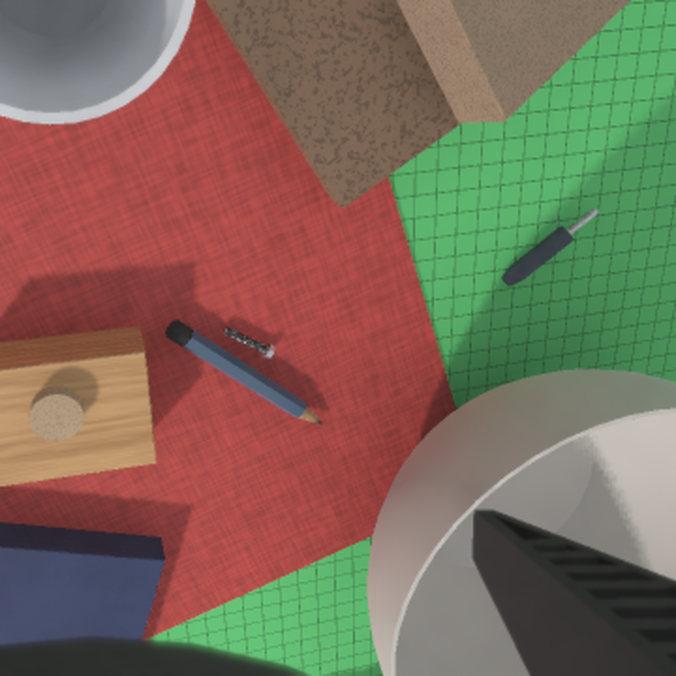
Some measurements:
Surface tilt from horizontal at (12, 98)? 83 degrees
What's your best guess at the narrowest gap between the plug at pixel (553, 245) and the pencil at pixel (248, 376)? 11.4 centimetres
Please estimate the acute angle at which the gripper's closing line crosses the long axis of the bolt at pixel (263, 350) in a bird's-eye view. 33 degrees
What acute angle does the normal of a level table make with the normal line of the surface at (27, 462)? 0 degrees
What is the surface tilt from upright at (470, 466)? 5 degrees
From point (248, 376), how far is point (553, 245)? 16.0 centimetres
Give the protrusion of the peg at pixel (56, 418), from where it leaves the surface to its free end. 0.8 centimetres
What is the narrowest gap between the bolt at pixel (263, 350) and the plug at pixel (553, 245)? 11.8 centimetres
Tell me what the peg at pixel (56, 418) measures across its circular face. 2.2 centimetres
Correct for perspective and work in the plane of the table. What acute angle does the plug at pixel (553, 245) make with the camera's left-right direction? 35 degrees
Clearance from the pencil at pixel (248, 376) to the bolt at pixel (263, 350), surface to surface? 0.6 centimetres
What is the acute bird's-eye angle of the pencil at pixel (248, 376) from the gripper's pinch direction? 39 degrees
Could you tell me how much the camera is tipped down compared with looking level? 59 degrees
